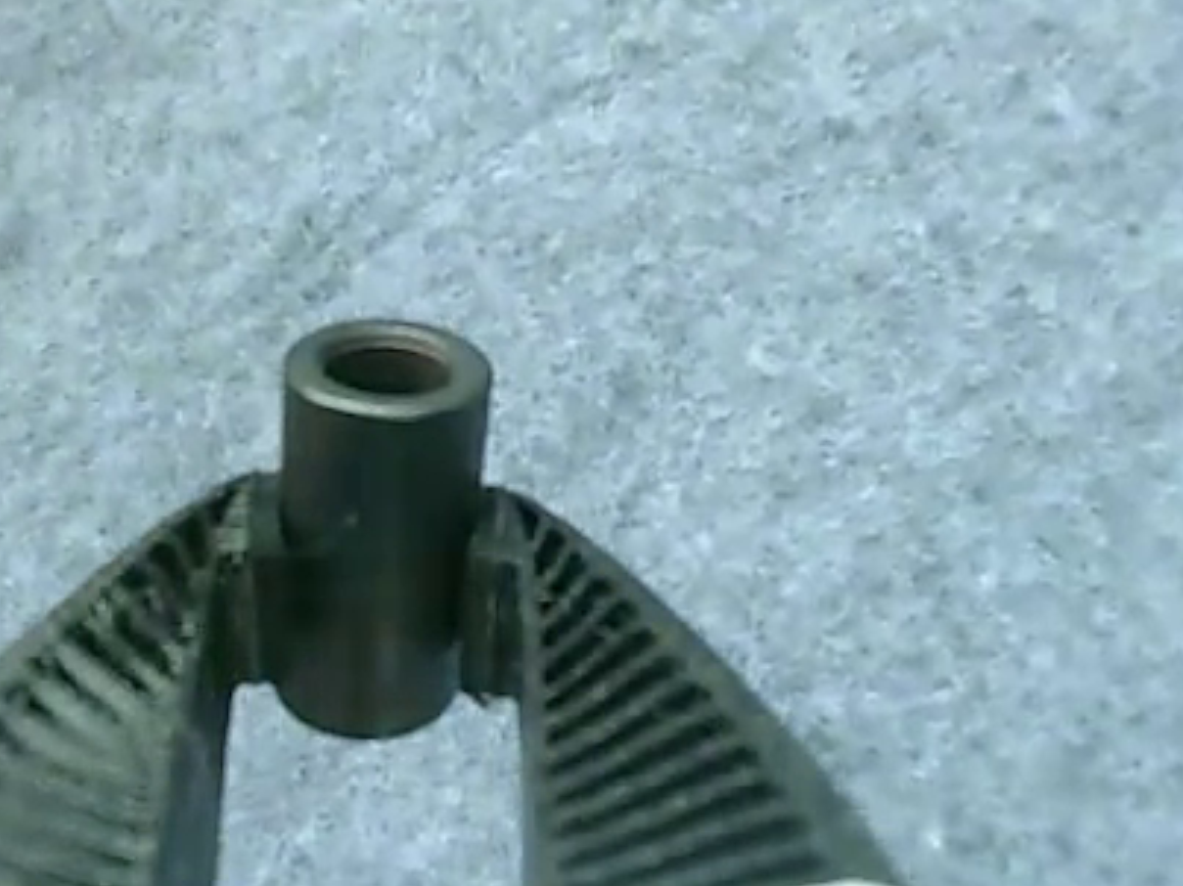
### Would you say the dark sleeve is wider than 3 centimeters?
no

### longest dimension the dark sleeve
Answer in centimetres. Number only.
3.8

### The dark sleeve — depth? Answer in centimetres. Number only.
11.0

